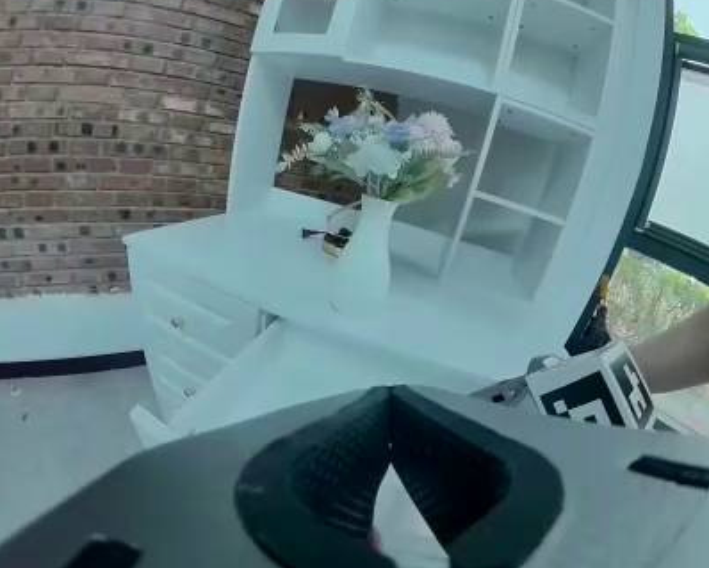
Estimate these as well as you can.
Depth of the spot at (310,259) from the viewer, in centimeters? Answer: Maybe 66.2 centimeters.
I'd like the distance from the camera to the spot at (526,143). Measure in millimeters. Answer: The depth is 725 millimeters.
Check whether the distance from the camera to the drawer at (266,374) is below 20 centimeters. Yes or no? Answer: No.
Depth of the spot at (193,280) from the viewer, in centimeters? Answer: Somewhere near 49.7 centimeters.
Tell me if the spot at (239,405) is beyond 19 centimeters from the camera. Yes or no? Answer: Yes.
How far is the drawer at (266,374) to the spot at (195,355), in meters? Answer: Roughly 0.234 meters in a straight line.
